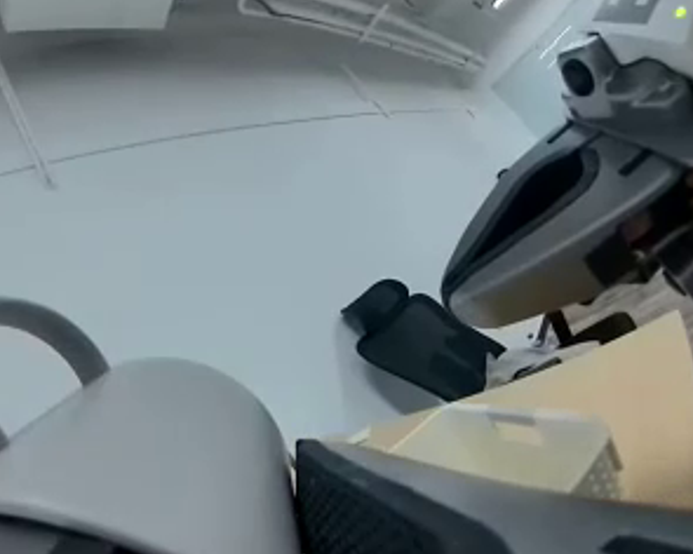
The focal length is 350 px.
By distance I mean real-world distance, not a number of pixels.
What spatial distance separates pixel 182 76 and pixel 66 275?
1.392 metres

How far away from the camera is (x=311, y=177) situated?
1.863 meters

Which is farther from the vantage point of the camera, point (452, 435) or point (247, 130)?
point (247, 130)

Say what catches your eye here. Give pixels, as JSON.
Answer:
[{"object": "cup", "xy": [132, 482]}]

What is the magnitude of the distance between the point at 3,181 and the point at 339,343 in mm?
1438

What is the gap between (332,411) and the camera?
1.273 meters

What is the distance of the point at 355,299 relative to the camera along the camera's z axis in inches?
63.64

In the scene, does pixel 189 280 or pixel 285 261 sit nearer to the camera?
pixel 189 280

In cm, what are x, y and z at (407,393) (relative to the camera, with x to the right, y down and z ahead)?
(27.6, 50.5, 154.6)

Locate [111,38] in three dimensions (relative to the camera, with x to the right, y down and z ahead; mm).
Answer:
(-1281, -1411, 1507)

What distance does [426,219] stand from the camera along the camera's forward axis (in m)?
2.383

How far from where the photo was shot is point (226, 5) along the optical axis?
2.182 meters

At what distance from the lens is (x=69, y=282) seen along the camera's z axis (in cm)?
88.8

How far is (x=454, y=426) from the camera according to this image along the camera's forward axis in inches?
17.26

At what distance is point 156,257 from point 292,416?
2.429 feet

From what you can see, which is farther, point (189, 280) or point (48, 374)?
point (189, 280)

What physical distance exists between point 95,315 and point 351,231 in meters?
1.271

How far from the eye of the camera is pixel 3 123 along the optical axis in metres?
0.925
